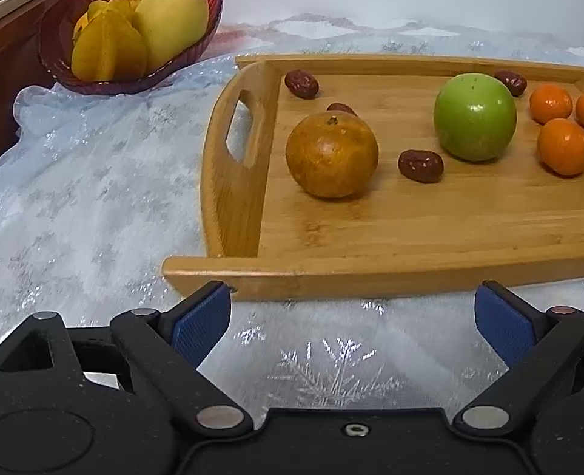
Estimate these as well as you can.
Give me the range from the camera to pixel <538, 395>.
Looks like 6.4 centimeters.
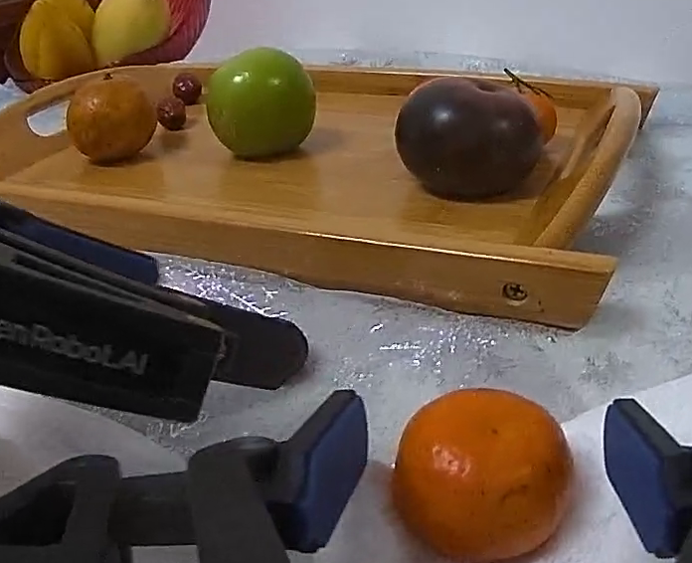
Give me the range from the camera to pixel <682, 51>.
Looks like 65.5 centimeters.
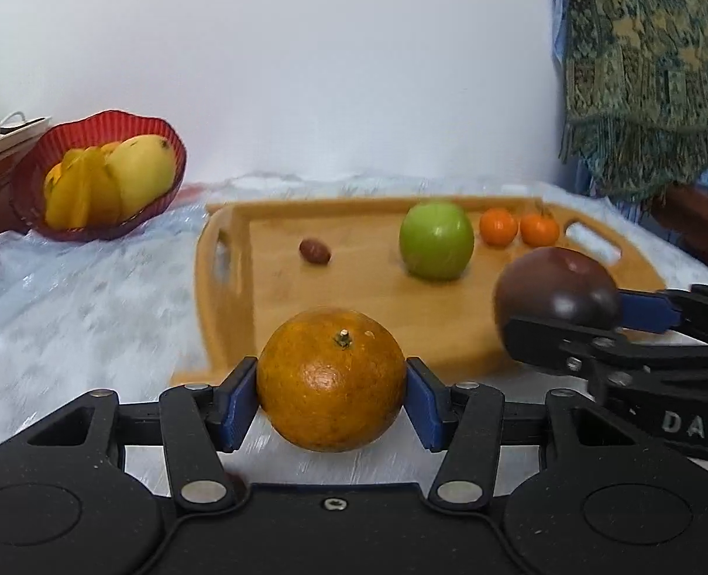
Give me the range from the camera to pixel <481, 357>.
Looks like 23.0 centimeters.
